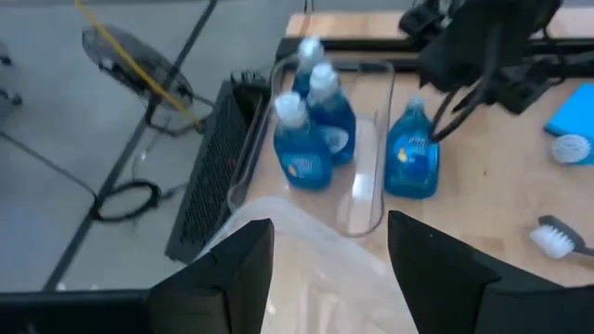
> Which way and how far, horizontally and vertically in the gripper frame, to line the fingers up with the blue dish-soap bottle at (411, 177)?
right 13.4 cm / down 8.6 cm
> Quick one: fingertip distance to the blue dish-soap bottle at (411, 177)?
31.0 cm
